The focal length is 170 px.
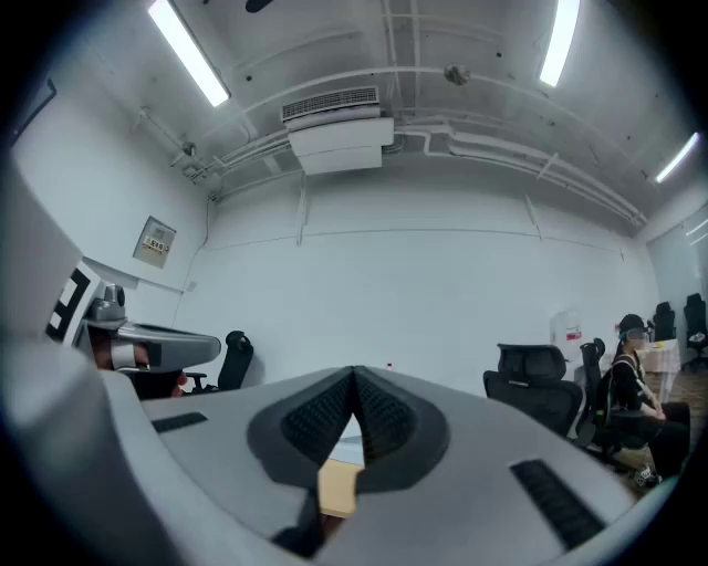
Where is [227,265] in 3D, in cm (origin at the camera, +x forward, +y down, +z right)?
(177.6, -22.5, -159.8)

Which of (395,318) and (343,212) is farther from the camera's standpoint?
(343,212)

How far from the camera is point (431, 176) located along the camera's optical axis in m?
1.669

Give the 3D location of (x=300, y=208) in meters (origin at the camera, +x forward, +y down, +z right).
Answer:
(1.734, -0.849, -0.624)

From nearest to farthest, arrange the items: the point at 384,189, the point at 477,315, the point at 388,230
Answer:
the point at 477,315 → the point at 388,230 → the point at 384,189

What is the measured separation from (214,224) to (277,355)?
91.01 inches

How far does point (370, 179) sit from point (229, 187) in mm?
2152

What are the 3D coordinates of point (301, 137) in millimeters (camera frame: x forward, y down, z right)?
(1249, -1395, -518)

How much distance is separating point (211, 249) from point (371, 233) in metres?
2.240

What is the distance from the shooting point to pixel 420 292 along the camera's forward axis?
52.01 inches

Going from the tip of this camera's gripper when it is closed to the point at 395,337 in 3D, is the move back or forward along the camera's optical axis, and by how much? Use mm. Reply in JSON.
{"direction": "forward", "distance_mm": 1147}

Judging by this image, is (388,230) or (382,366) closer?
(382,366)

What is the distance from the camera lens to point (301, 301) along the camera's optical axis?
1.474 m

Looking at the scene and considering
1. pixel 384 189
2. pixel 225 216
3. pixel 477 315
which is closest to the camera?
pixel 477 315

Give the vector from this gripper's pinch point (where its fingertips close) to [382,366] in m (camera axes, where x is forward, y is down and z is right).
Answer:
(1.099, 0.585, 0.209)

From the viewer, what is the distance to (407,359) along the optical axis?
3.893 ft

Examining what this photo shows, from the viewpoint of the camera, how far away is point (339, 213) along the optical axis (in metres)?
1.694

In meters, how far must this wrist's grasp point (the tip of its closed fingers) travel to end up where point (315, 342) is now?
1.360

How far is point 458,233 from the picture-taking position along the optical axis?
4.633 feet

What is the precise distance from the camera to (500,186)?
1483 mm

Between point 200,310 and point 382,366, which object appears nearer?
point 382,366

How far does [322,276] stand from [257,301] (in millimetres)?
743

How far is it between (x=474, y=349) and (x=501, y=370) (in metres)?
0.556

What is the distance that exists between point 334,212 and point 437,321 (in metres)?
1.455

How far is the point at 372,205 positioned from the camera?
1.660 m

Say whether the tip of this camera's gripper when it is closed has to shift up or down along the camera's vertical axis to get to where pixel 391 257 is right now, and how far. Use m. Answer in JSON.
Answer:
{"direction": "up", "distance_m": 0.292}

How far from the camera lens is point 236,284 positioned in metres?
1.668
